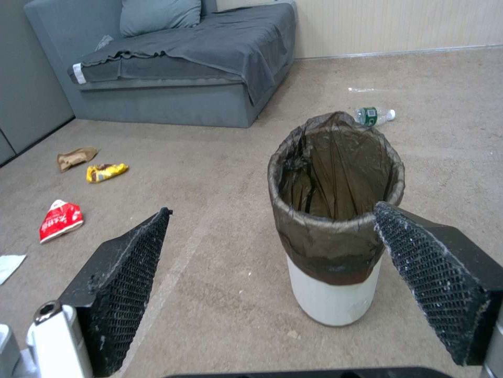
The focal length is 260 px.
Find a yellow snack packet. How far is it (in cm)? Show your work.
Location: (100, 172)
Endpoints: (86, 174), (126, 170)
Apparent size = √((126 − 86)² + (174 − 170)²) = 40 px
True size ≈ 17.2 cm
Distance from the camera = focal length × true size ÷ apparent size = 260 × 17.2 ÷ 40 = 111.8 cm
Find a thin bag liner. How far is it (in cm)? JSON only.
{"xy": [334, 167], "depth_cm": 55.8}
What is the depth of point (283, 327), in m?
0.500
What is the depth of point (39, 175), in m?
1.232
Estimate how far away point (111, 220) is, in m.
0.869
